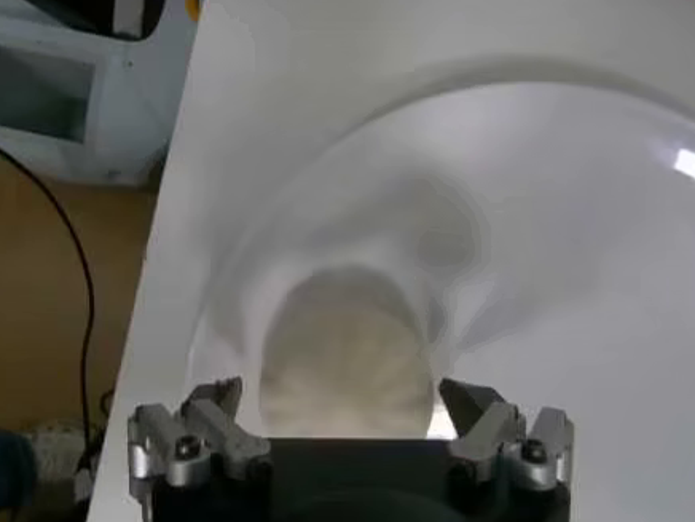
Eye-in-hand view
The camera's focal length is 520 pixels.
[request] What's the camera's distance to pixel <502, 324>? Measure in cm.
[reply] 26.1
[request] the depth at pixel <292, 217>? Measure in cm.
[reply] 24.1
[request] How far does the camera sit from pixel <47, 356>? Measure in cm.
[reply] 98.1
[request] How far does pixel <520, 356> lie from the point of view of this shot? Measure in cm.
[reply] 26.0
